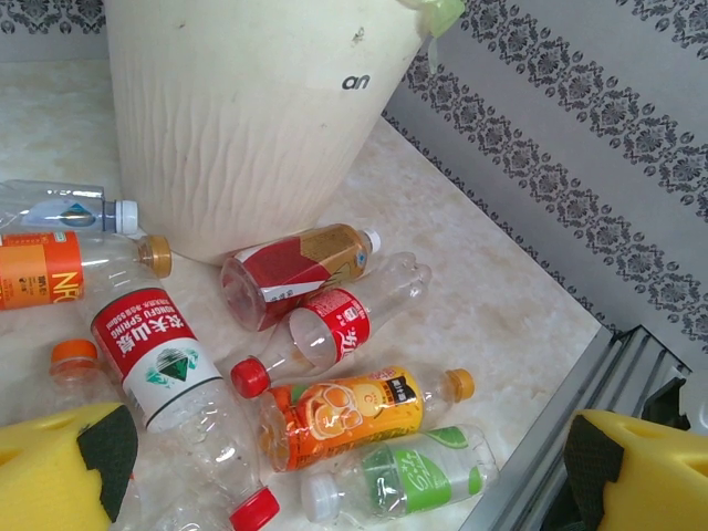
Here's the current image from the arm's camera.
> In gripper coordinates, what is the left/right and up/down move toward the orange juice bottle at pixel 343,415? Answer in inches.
left 0.2 inches / down 6.9 inches
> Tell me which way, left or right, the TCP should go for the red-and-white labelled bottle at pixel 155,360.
left
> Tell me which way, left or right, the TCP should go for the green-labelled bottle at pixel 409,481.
right
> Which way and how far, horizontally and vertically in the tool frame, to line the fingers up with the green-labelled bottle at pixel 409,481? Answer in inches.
right 1.8 inches / down 8.3 inches
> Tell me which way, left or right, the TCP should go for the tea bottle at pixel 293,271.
left
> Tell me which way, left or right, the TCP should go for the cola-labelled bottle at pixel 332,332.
left
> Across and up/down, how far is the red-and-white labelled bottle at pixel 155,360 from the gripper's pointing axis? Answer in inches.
left 5.4 inches / down 4.7 inches
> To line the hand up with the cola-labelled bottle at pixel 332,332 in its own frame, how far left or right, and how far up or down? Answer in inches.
left 0.6 inches / down 5.6 inches
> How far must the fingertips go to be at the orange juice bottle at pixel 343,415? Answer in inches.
~9.9 inches
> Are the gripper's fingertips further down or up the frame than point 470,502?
up
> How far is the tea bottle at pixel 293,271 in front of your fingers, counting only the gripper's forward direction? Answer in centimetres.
~28.6 centimetres
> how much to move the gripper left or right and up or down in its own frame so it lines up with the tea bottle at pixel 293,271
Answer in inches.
left 2.0 inches / down 4.1 inches
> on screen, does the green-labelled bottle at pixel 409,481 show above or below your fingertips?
below
